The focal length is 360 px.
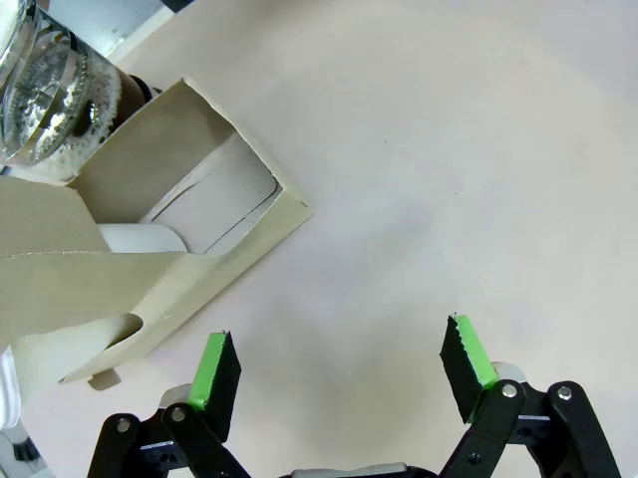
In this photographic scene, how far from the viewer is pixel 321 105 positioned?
24.4 centimetres

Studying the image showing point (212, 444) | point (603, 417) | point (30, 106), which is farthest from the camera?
point (603, 417)

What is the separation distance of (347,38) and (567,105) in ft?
0.589

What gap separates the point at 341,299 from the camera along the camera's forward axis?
0.235 m

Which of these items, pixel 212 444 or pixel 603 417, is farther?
pixel 603 417

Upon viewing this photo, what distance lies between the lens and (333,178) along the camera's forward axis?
0.240 metres

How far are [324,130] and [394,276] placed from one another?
4.33 inches

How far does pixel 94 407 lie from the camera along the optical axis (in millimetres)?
259

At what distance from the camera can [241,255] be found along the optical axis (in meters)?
0.212

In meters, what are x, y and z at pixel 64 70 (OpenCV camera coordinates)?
(-0.141, -0.096, 0.148)

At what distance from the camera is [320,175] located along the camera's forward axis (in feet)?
0.792

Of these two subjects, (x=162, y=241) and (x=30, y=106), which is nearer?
(x=30, y=106)

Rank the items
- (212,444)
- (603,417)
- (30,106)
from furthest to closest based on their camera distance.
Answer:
(603,417) → (30,106) → (212,444)

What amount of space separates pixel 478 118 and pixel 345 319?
16.9 centimetres

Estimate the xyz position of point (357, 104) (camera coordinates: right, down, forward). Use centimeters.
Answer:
(2.7, -9.9, 24.1)

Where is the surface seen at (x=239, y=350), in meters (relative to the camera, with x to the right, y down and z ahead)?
(-0.055, 0.074, 0.243)

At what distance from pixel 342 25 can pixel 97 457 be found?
0.296 m

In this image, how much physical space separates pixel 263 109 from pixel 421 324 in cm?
18.7

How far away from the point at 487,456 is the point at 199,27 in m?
0.339

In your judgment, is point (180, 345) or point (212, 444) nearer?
point (212, 444)

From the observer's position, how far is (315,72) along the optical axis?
0.808ft

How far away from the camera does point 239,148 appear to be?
249 mm

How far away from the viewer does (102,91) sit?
0.579 ft
